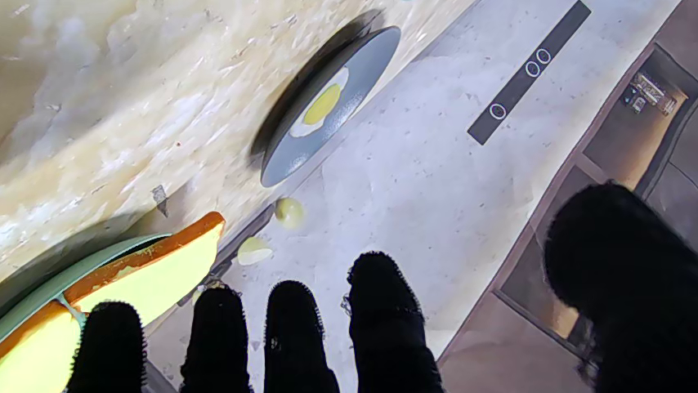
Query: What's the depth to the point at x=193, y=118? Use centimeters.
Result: Around 24.1 cm
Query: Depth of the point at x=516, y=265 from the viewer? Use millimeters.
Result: Around 695 mm
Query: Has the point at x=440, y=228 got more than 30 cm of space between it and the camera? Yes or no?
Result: Yes
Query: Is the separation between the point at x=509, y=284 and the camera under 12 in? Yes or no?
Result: No
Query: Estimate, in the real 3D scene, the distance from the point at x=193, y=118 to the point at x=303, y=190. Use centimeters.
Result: Around 41.3 cm
